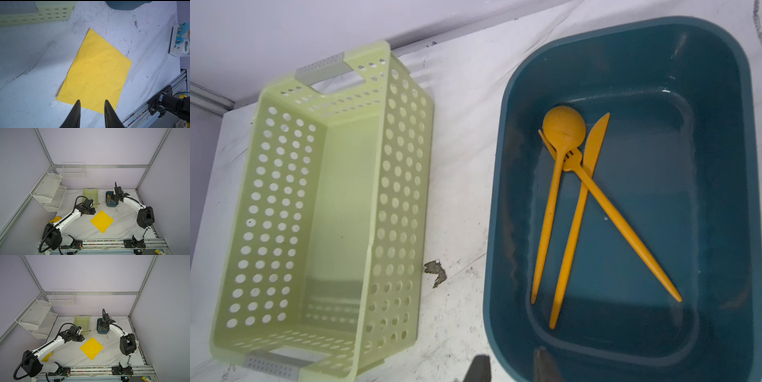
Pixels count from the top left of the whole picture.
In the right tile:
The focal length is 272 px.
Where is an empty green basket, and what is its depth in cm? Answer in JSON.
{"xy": [319, 216], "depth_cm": 37.3}
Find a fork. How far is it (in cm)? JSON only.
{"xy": [620, 221], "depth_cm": 22.6}
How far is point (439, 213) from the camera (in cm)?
30.3
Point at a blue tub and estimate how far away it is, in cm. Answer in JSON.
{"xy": [753, 229], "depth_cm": 14.9}
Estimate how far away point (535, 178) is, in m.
0.262
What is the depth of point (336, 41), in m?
0.404
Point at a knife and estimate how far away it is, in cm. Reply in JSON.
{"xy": [578, 213], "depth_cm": 24.2}
